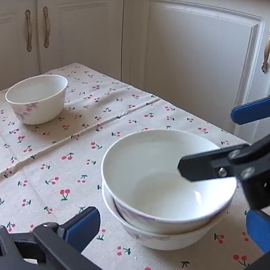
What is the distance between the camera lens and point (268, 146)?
0.367ft

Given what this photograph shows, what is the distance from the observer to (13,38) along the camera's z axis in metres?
0.677

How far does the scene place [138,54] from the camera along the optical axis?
0.970 meters

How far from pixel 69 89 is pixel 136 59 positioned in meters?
0.562

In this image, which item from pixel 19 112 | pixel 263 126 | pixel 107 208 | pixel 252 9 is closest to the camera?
pixel 107 208

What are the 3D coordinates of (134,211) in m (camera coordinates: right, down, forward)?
(-0.001, 0.051, 0.159)

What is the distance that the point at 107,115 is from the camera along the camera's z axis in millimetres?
402

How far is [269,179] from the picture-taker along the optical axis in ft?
0.308

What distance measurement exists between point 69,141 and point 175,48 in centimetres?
62.2

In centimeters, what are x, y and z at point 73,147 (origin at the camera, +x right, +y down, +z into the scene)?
(-8.6, 1.7, 33.2)

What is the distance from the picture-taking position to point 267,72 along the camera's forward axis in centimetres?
60.8

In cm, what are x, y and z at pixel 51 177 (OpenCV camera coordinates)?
(-10.4, 5.0, 28.4)

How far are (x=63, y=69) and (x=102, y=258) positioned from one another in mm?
495

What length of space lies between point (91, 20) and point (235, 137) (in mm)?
740

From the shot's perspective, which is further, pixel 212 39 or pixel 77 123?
pixel 212 39

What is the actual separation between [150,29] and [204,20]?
242 mm

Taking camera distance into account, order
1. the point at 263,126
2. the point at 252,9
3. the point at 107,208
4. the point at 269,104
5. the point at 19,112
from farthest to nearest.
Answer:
the point at 263,126 > the point at 252,9 > the point at 19,112 > the point at 107,208 > the point at 269,104

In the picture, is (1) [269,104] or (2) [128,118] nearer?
(1) [269,104]

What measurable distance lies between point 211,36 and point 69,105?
1.680 ft

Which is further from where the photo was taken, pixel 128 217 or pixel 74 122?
pixel 74 122

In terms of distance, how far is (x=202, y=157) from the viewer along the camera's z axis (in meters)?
0.145

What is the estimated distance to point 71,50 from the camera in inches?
33.66

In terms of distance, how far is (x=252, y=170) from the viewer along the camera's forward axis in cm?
10.0
